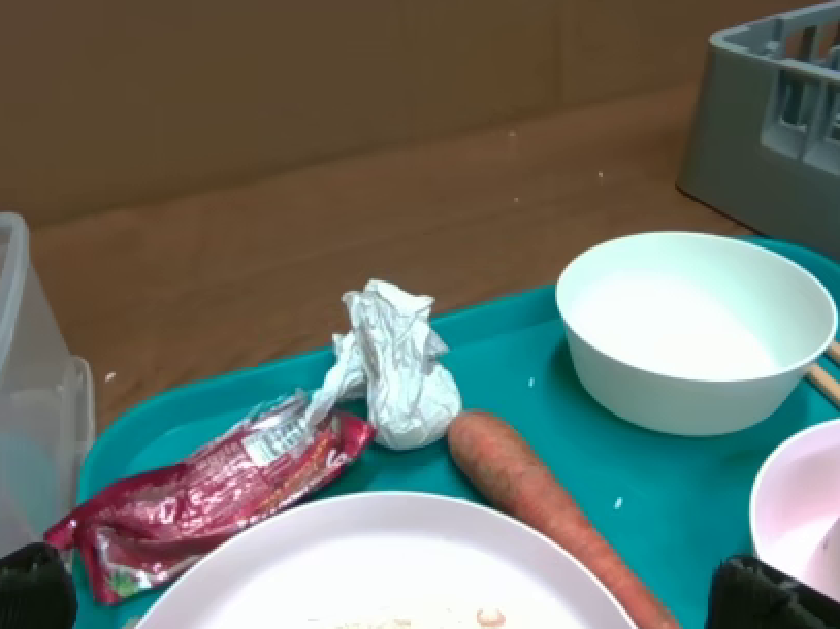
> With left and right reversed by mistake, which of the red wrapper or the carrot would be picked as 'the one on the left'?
the carrot
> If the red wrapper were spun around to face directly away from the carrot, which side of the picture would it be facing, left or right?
left
